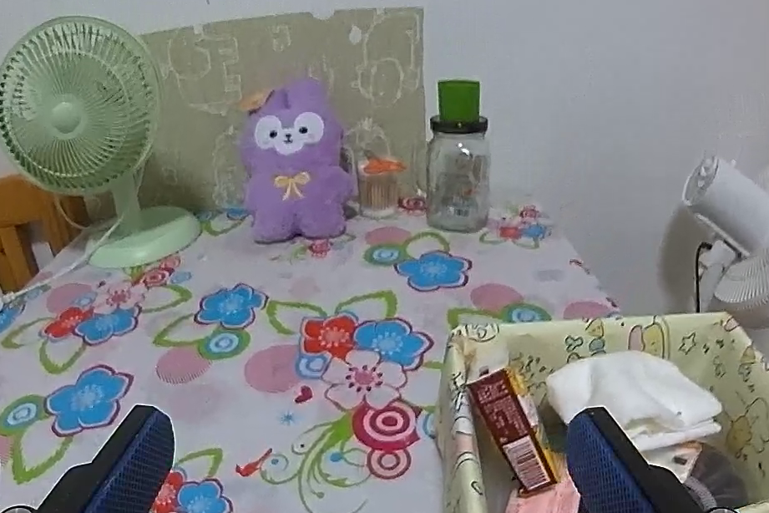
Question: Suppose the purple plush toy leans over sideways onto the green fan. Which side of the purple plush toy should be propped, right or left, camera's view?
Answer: Left

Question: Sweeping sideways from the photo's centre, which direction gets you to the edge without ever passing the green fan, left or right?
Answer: Right

